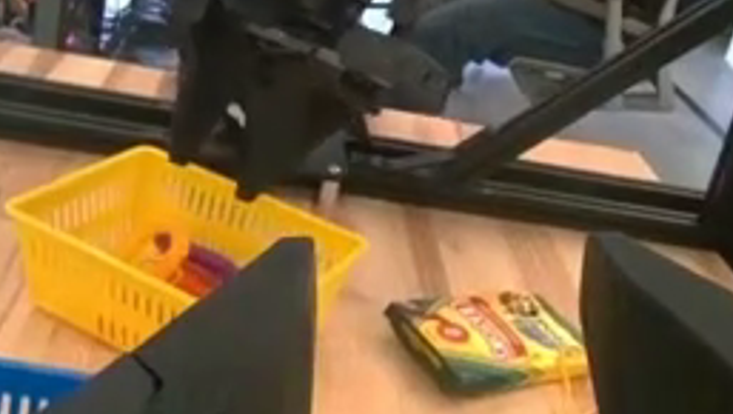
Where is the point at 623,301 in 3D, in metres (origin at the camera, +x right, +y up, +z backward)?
(0.026, -0.009, -0.093)

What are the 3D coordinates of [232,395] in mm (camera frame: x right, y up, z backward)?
(-10, -14, -69)

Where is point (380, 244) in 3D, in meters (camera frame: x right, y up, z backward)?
(0.009, -0.023, -0.620)

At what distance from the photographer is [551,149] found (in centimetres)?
84.0

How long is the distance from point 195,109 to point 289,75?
63 millimetres

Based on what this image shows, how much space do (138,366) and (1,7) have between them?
2.554 meters

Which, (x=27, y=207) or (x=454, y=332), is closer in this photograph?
(x=27, y=207)

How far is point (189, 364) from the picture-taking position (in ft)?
0.241

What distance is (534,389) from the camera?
1.666ft

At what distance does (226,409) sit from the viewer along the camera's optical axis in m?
0.067

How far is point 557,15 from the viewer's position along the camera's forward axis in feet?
7.456

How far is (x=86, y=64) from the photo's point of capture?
793 mm

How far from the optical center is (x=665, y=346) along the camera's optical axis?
0.276 feet

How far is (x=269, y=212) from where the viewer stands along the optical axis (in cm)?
51.4

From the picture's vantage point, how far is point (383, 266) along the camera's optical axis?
59.4 cm

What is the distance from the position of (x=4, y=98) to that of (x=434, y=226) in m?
0.322

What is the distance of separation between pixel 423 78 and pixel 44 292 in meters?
0.213

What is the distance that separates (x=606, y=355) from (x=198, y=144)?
0.404 meters

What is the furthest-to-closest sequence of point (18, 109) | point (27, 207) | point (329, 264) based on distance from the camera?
point (18, 109)
point (329, 264)
point (27, 207)

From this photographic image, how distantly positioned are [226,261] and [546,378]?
0.185 metres

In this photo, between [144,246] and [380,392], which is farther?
[144,246]

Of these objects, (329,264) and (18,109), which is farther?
(18,109)

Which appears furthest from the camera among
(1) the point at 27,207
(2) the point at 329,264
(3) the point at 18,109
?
(3) the point at 18,109
